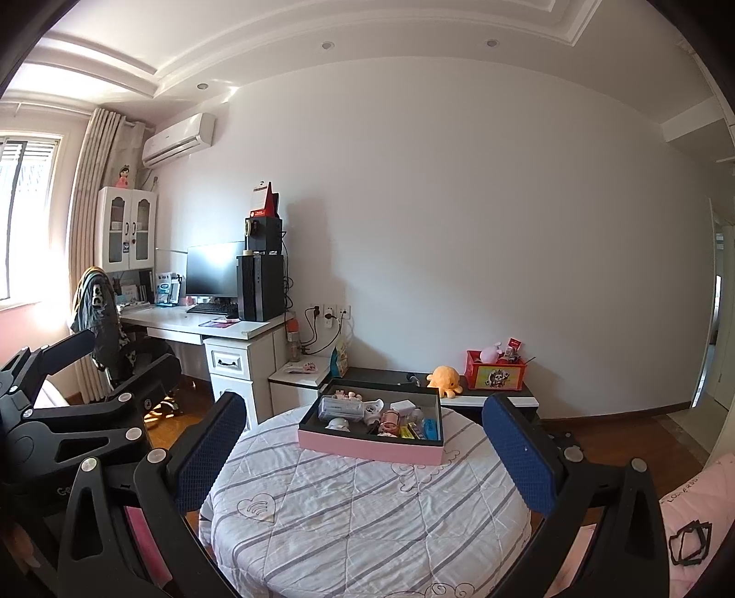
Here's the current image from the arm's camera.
Seen from the camera, of pixel x=426, y=465 and pixel x=178, y=323 the further one is pixel x=178, y=323.
Seen from the camera, of pixel x=136, y=247 and pixel x=220, y=379 the further one is pixel x=136, y=247.
Pixel x=336, y=245 lies at roughly 5.6 feet from the camera.
The vector from pixel x=408, y=150 to pixel x=336, y=245 has a length of 2.5 feet.
The actual distance between pixel x=220, y=379 and pixel x=415, y=212 is close to 4.8 feet.
